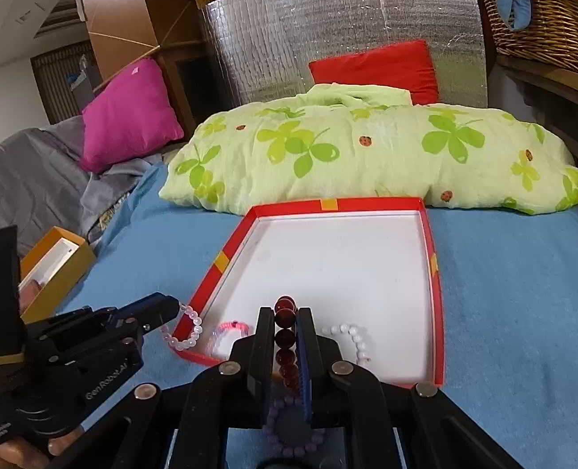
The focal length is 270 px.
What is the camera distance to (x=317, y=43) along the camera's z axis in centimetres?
78.9

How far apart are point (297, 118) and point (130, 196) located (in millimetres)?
484

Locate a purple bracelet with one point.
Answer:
[293, 430]

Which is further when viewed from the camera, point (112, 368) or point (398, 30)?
point (398, 30)

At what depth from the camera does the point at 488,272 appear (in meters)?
0.265

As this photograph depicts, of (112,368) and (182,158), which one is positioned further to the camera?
(182,158)

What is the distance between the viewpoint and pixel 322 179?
1.339 ft

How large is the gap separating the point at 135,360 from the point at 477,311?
0.307 m

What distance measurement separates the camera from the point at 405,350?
22.3 cm

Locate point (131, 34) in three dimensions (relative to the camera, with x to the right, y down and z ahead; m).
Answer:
(-0.589, -0.773, 0.699)

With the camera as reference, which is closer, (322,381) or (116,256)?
(322,381)

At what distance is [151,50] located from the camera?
715mm

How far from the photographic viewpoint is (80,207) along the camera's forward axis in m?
0.652

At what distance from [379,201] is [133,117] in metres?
0.781

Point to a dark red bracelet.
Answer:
[284, 330]

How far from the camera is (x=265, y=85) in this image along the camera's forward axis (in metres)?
0.960

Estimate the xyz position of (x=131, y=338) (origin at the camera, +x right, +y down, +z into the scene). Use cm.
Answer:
(-9.9, 6.5, 14.3)

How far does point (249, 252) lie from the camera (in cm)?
39.5

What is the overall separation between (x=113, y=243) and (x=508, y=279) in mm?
743
